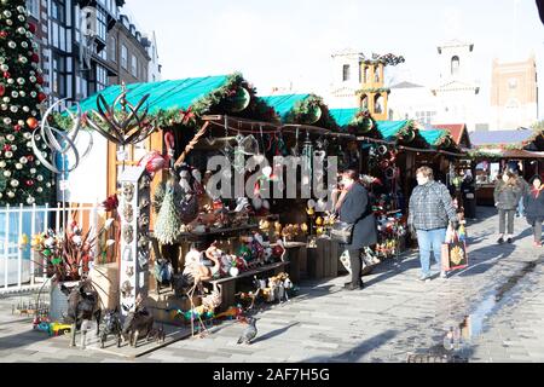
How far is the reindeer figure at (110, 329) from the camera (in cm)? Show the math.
Edge pixels: (116, 309), (116, 346)
Actual size ≈ 34.8 cm
Size in the image = 346 - 309 = 37 px
Focal length ≈ 560 px
Depth = focal length * actual size / size in the image = 560 * 34.8 / 37 = 526.7 cm
